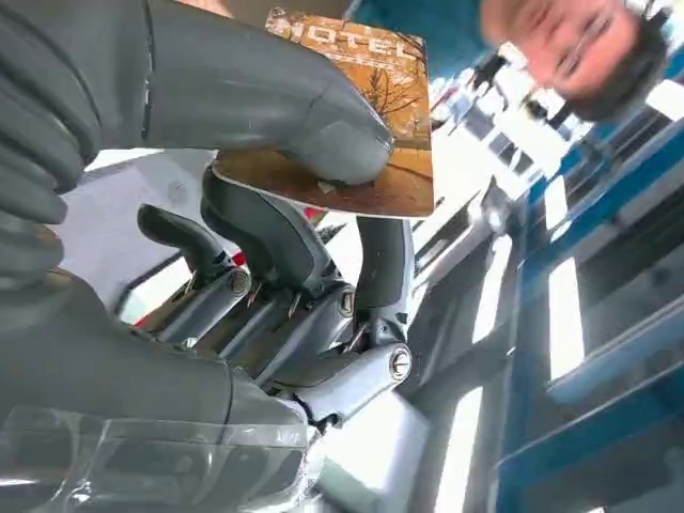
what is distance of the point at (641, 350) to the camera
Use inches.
88.7in
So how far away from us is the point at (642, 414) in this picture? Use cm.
206.9cm
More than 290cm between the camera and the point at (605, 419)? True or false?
false
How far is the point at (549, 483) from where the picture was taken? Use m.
2.325m
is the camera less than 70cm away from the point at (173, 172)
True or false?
false
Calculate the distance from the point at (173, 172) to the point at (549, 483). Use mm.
2333mm
